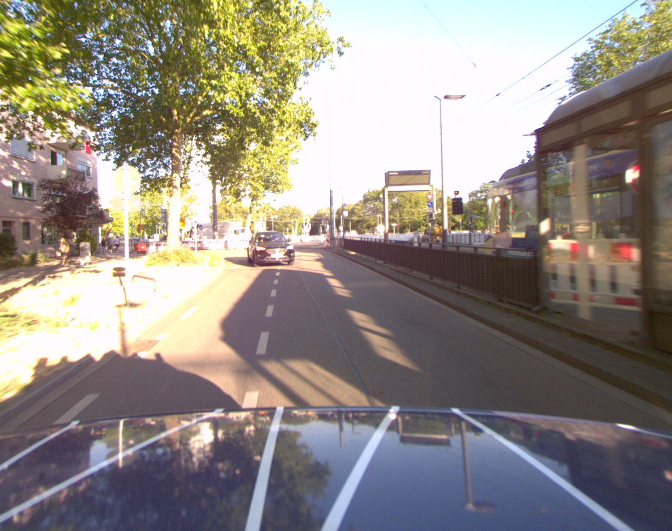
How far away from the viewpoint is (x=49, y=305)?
6.92m

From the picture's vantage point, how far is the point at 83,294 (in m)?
7.99

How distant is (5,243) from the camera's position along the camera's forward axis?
53.7 feet

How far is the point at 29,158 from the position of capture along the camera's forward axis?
1997cm

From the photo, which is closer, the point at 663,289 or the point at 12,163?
the point at 663,289

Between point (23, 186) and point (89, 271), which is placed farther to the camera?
point (23, 186)

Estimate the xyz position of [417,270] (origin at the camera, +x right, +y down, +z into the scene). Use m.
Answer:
(2.09, 0.11, 9.99)

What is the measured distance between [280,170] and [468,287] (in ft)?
81.5

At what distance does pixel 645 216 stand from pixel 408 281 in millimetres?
6266

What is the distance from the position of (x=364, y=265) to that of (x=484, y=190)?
5077mm

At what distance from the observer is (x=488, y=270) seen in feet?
21.6

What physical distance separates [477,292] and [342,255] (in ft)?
42.9

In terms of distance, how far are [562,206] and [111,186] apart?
9769 millimetres

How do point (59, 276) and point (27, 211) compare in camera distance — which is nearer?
point (59, 276)

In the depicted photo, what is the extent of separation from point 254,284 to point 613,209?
28.7 feet

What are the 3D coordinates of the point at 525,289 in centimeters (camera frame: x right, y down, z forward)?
(267, 31, 559)

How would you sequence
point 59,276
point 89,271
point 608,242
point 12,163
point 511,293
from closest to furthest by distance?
point 511,293 → point 608,242 → point 59,276 → point 89,271 → point 12,163

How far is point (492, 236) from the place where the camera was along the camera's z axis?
448 inches

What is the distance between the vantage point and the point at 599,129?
418 cm

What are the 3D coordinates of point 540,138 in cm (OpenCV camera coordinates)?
(268, -174, 502)

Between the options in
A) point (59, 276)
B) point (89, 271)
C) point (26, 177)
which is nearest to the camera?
point (59, 276)

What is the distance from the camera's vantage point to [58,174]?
71.5 feet

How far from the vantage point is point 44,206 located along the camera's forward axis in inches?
847
